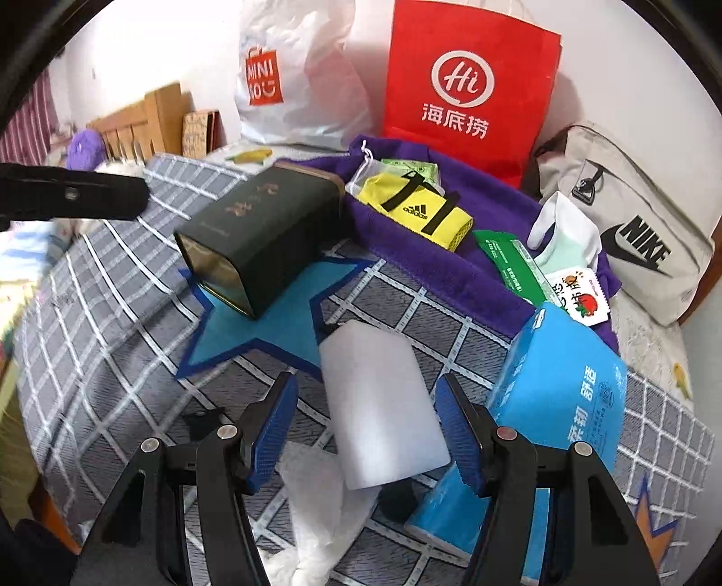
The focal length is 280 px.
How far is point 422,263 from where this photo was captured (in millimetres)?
211

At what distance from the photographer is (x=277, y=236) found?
0.553 ft

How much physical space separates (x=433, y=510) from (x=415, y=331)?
126mm

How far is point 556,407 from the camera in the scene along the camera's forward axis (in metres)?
0.11

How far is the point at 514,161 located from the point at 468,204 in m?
0.10

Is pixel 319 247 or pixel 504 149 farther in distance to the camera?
pixel 504 149

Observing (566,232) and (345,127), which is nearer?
(566,232)

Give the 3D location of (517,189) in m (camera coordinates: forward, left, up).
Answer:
(0.303, -0.198, 0.154)

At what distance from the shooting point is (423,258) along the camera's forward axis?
0.682ft

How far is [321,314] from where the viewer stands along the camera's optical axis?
0.650 ft

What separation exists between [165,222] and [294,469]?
301 mm

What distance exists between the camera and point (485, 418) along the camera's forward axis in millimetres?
81

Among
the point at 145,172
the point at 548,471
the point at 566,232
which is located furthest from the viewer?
the point at 145,172

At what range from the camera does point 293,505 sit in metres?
0.12

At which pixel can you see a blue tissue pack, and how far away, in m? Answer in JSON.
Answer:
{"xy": [560, 397], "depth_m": 0.110}

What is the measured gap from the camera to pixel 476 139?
0.31 meters

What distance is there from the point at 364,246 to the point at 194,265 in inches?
5.70

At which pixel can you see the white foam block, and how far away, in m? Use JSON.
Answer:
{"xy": [384, 401], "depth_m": 0.111}

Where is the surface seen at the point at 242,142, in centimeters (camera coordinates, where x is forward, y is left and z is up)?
(41.6, 23.3, 30.9)
